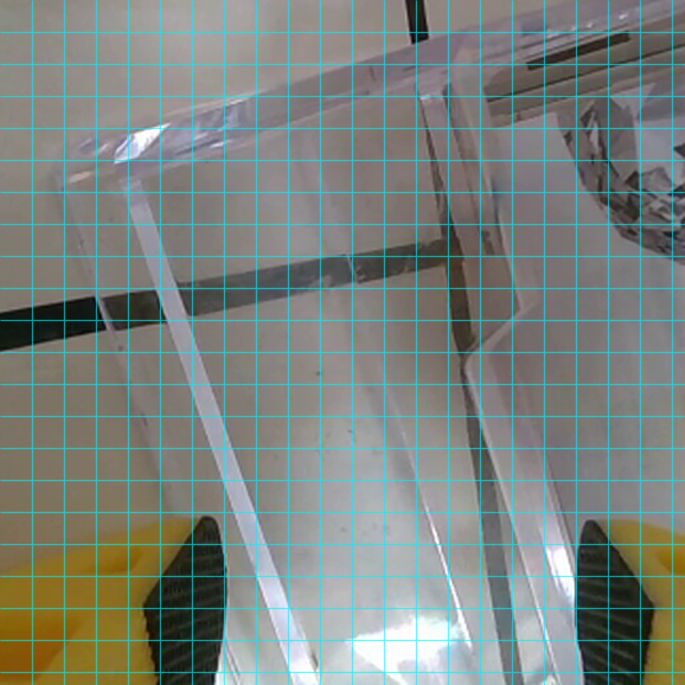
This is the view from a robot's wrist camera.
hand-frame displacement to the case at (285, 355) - left: 1.5 cm, up: 1.2 cm, forward: 2.3 cm
